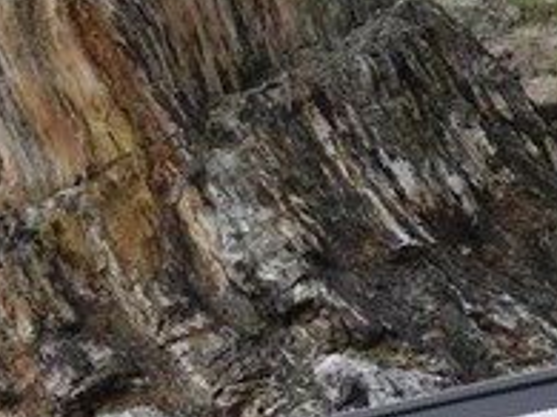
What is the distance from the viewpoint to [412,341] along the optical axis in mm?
5658

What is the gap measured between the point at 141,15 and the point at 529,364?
1.38 meters

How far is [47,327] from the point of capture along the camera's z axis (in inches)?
224

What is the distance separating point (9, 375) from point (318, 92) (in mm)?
1223

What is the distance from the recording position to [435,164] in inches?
252

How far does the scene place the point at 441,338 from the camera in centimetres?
571

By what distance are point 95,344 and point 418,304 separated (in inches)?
32.5

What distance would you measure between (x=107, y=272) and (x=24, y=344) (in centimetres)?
29

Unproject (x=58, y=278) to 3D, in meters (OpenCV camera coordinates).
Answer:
(-0.55, 0.18, 5.76)

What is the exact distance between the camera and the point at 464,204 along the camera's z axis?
250 inches

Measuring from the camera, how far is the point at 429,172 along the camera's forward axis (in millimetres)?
6351

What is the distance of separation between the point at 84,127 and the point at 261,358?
82cm

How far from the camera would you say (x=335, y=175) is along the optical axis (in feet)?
20.0

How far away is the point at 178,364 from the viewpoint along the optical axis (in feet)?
18.4

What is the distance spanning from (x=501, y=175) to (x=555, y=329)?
74 cm

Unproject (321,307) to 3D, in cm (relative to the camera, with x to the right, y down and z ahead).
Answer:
(11, 24, 565)

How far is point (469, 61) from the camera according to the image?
6.87 meters

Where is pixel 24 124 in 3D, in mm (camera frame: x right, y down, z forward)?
(-654, -217, 5894)
